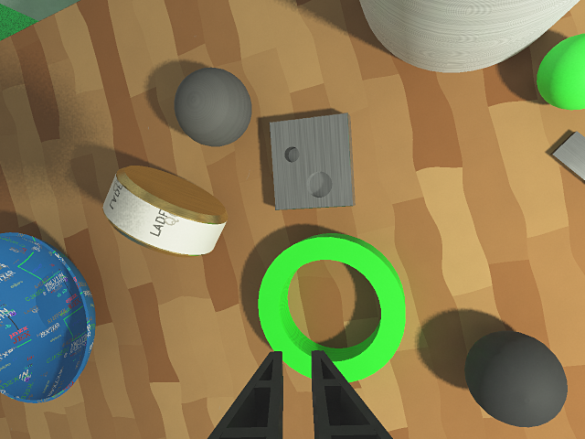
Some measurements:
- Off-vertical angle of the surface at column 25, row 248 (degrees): 42°
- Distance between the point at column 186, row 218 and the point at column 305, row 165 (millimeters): 95 mm
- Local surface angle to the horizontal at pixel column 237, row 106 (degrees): 63°
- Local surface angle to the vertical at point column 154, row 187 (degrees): 0°
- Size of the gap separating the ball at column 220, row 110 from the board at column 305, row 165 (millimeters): 14 mm
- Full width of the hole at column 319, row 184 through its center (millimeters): 19 mm
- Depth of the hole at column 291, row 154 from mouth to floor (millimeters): 11 mm
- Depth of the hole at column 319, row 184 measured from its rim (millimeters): 9 mm
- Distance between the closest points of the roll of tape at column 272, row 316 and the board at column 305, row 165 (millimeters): 21 mm
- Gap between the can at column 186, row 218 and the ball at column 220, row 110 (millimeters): 36 mm
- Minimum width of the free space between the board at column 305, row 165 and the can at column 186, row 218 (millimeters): 37 mm
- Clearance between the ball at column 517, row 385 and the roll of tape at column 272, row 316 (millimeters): 42 mm
